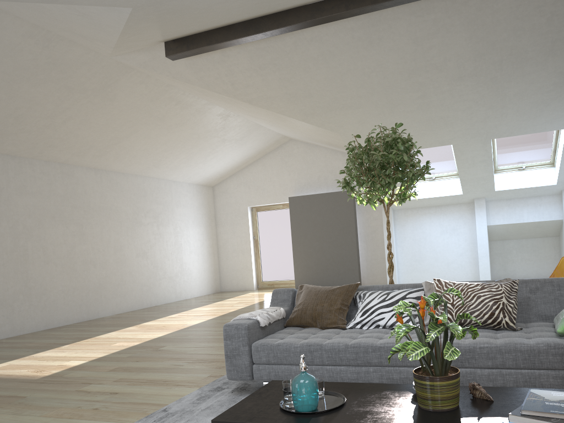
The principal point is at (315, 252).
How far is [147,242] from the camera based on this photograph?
10343 millimetres

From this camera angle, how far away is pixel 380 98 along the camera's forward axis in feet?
22.5

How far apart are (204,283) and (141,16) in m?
8.90

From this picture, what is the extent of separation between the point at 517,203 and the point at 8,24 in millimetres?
8514

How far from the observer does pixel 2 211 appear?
7.35 meters

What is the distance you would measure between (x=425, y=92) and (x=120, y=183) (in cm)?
622

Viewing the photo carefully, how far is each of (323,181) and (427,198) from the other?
2944 millimetres

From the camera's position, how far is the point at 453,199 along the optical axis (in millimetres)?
9727

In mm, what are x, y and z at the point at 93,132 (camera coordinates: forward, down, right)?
(7930, -1940, -3600)

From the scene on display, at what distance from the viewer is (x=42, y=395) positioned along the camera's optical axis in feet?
12.8

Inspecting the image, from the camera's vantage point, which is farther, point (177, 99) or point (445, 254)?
point (445, 254)

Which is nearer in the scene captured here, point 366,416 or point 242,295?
point 366,416

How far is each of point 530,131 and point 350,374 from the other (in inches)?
231

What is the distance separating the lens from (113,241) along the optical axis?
30.9 feet

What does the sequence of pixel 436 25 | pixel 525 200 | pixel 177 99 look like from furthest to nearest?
1. pixel 525 200
2. pixel 177 99
3. pixel 436 25

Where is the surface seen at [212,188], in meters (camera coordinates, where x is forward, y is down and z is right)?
(12.83, -1.68, -2.72)

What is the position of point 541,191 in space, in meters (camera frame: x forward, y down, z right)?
(9.18, -1.14, 4.24)

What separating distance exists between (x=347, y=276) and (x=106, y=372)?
730 centimetres

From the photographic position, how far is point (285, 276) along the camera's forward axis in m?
12.5

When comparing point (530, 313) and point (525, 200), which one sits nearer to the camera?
point (530, 313)

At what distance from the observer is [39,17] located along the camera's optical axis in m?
4.84

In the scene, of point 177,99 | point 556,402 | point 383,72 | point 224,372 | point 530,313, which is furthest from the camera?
point 177,99

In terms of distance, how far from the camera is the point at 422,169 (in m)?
3.93
